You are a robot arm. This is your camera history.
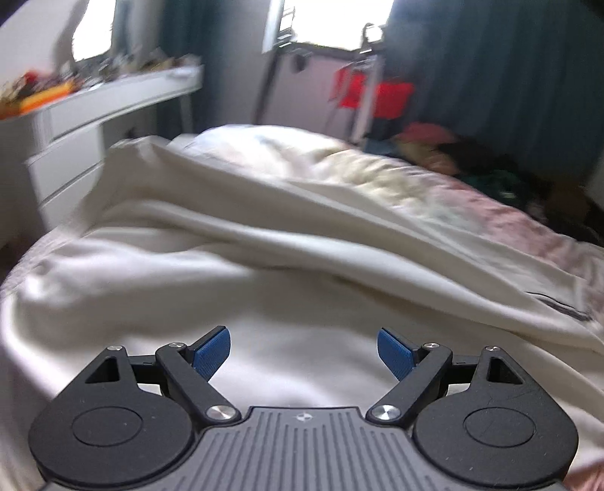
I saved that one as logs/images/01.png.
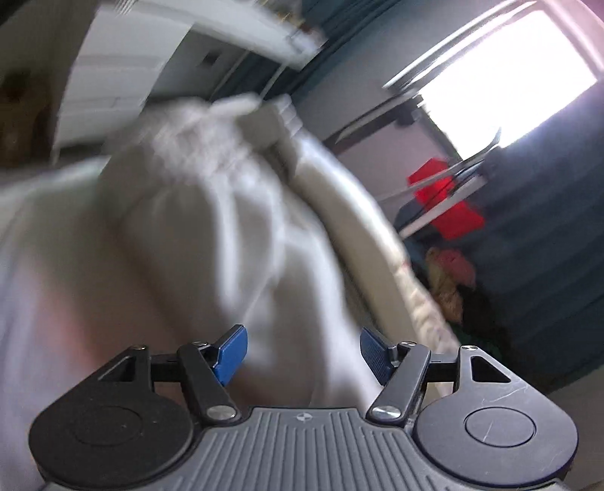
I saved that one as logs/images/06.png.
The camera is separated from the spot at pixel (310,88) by 146.4 cm.
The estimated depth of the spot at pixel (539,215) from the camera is 103.8 cm.
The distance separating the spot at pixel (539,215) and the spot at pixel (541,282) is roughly 36.2 cm.
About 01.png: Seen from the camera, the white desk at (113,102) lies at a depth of 84.4 cm.
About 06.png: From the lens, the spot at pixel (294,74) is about 139.1 cm away.
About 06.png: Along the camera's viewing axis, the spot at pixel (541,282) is 111.0 cm out.
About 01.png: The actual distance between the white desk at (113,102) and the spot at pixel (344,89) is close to 99.5 cm.
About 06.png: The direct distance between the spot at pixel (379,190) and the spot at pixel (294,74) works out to 85.0 cm.
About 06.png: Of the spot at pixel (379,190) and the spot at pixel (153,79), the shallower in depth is the spot at pixel (153,79).
